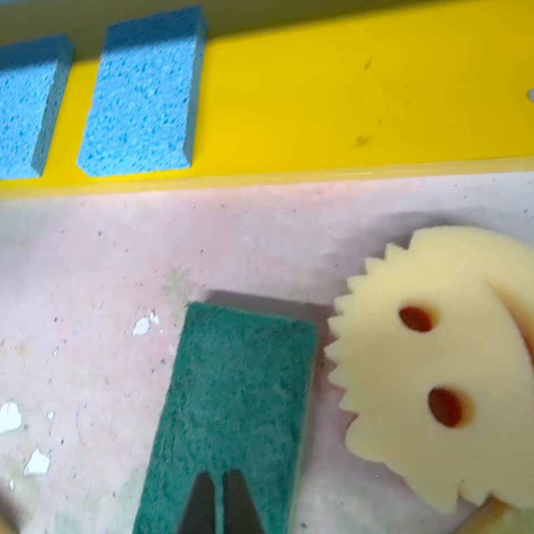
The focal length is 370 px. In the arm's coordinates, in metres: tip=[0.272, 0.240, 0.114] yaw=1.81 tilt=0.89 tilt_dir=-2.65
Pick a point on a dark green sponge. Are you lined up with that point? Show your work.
Dark green sponge: at (232, 390)
Going straight down, the gripper lands at: (209, 489)
Gap right in the image ≈ -0.014 m (measured parallel to the ground, though from here the point appears right of the landing spot)
Gap up in the image ≈ 0.031 m
Image right, in the arm's axes = (cos(yaw), sin(yaw)) = (cos(1.81), sin(1.81)) = (-0.237, 0.972)
Image up, in the arm's axes = (-sin(yaw), cos(yaw)) = (-0.972, -0.237)
Move = gap right × image right + gap up × image up = -0.014 × (-0.237, 0.972) + 0.031 × (-0.972, -0.237) = (-0.027, -0.021) m
Target = tip + move = (0.272, 0.240) + (-0.027, -0.021) = (0.245, 0.219) m
Distance to move = √((-0.027)² + (-0.021)²) = 0.034 m
Lined up (within 0.02 m)? 0.034 ≥ 0.02, so no
